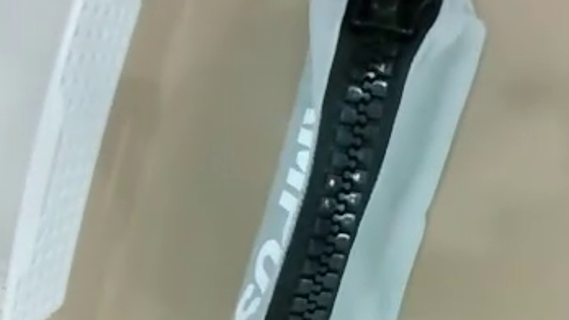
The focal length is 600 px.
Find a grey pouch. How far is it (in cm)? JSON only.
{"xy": [396, 28], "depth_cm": 20.3}
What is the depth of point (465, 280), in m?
0.29
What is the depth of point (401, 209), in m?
0.29
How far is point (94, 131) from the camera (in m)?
0.31
